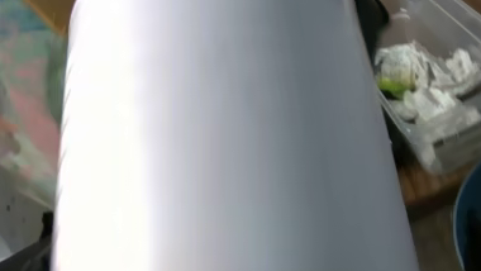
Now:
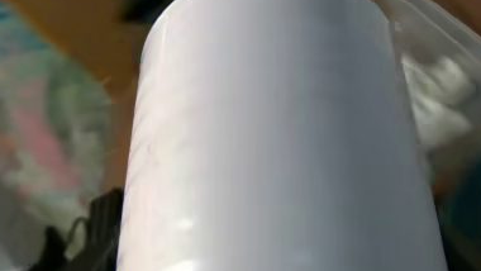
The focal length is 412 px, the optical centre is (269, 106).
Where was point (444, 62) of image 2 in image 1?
[457, 52]
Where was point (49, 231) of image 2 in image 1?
[46, 218]
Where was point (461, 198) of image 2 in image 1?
[470, 195]
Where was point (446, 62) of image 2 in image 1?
[458, 52]
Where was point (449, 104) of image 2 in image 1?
[460, 96]
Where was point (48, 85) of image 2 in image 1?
[47, 67]
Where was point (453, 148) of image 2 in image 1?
[463, 143]
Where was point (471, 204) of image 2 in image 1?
[480, 201]
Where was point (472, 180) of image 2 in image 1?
out of view
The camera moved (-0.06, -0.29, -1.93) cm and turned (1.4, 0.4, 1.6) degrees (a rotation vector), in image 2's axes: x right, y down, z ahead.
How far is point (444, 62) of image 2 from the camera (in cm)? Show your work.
In image 1: (457, 52)
Lens distortion: small
Corrected for the turn = (457, 52) rotated by (-1.4, -0.4, -1.6) degrees = (452, 57)
Parallax in x = 452 - 444 = 8 px, too small to triangulate
Depth by eye ~ 51.2 cm
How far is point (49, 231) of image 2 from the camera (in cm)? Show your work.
In image 1: (46, 218)
Lens distortion: small
Corrected for the turn = (46, 218) rotated by (-1.4, -0.4, -1.6) degrees = (44, 236)
Parallax in x = 44 - 49 = -5 px, too small to triangulate
Depth by eye ~ 52.3 cm
